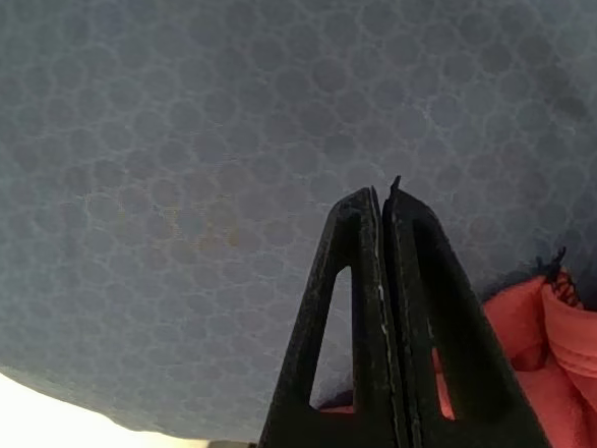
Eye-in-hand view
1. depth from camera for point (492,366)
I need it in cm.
Maybe 8.3 centimeters.
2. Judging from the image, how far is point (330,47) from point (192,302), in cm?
The distance is about 6.6 centimeters.
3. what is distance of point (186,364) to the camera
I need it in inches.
Around 6.5 inches.
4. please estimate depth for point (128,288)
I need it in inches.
Its depth is about 6.0 inches.
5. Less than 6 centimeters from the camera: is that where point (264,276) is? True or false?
false
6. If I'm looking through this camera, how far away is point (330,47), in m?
It's roughly 0.123 meters from the lens.
